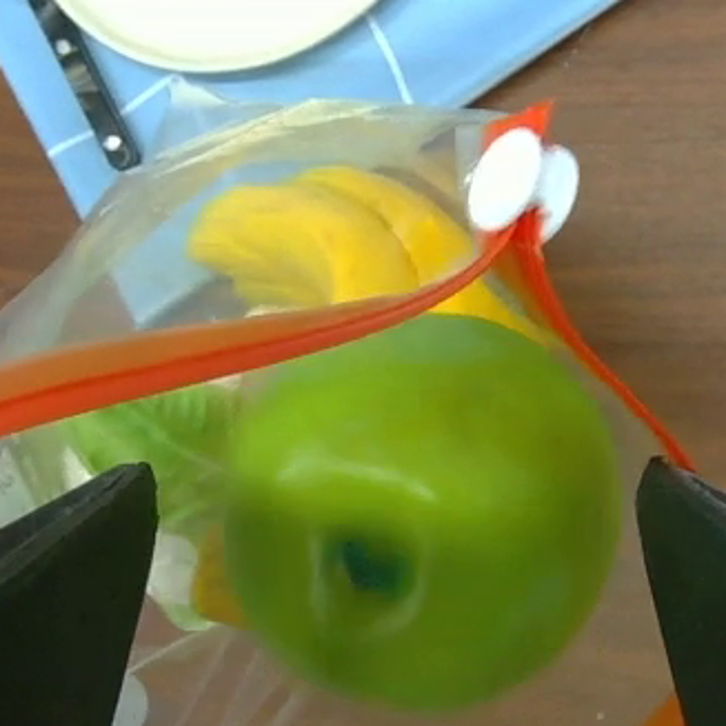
* **claw tip to the green apple @ x=425, y=474 distance:** 2 centimeters
